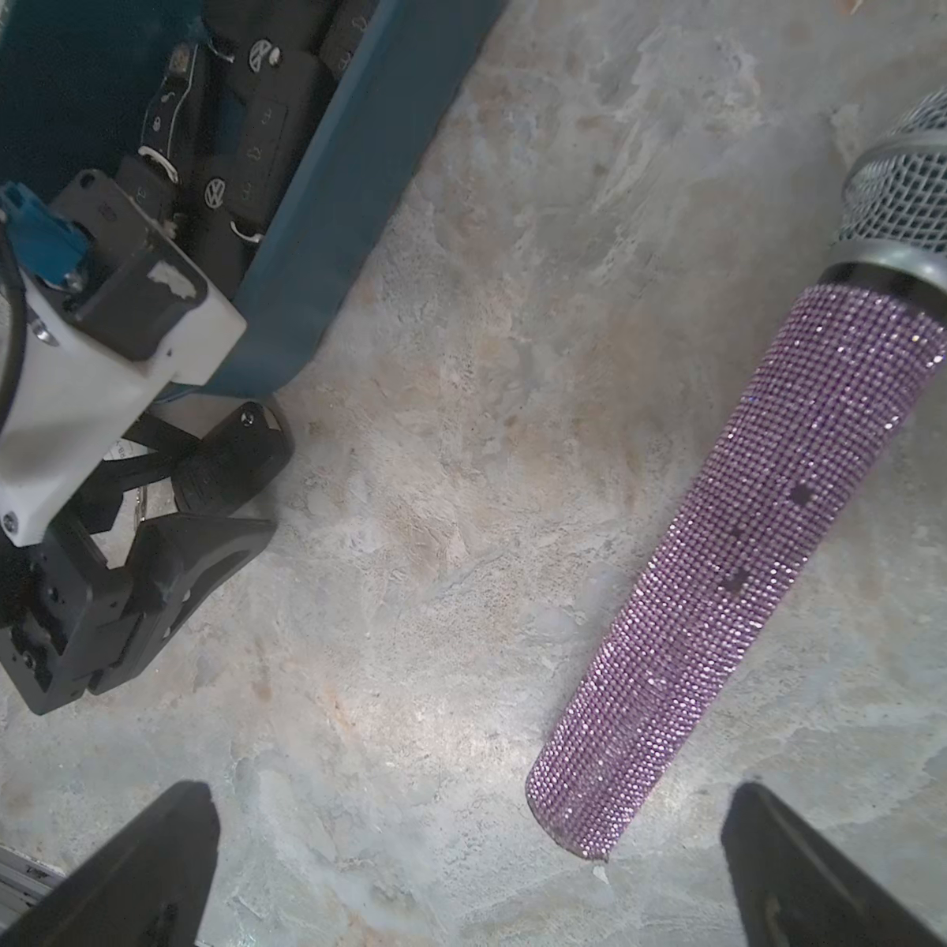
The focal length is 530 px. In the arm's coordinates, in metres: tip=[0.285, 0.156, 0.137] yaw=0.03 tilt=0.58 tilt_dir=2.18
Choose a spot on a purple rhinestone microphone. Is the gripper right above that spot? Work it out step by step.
Purple rhinestone microphone: at (787, 509)
Where the gripper would land: (576, 634)
Error right in the image ≈ 0.066 m
Error up in the image ≈ 0.048 m
Image right, in the arm's axes = (cos(yaw), sin(yaw)) = (cos(0.03), sin(0.03)) = (1.000, 0.030)
Image up, in the arm's axes = (-sin(yaw), cos(yaw)) = (-0.030, 1.000)
Move = error right · image right + error up · image up = 0.066 · (1.000, 0.030) + 0.048 · (-0.030, 1.000) = (0.065, 0.050) m
Goal = tip + move = (0.285, 0.156) + (0.065, 0.050) = (0.350, 0.206) m
Length of the move = √(0.065² + 0.050²) = 0.082 m
Lined up (within 0.02 m)? 0.082 ≥ 0.02, so no
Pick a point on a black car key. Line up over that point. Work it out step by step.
Black car key: at (233, 458)
Where the gripper would land: (576, 634)
Error right in the image ≈ -0.154 m
Error up in the image ≈ 0.069 m
Image right, in the arm's axes = (cos(yaw), sin(yaw)) = (cos(0.03), sin(0.03)) = (1.000, 0.030)
Image up, in the arm's axes = (-sin(yaw), cos(yaw)) = (-0.030, 1.000)
Move = error right · image right + error up · image up = -0.154 · (1.000, 0.030) + 0.069 · (-0.030, 1.000) = (-0.156, 0.064) m
Goal = tip + move = (0.285, 0.156) + (-0.156, 0.064) = (0.129, 0.220) m
Length of the move = √((-0.156)² + 0.064²) = 0.169 m
Lined up before the move (within 0.02 m)? 0.169 ≥ 0.02, so no
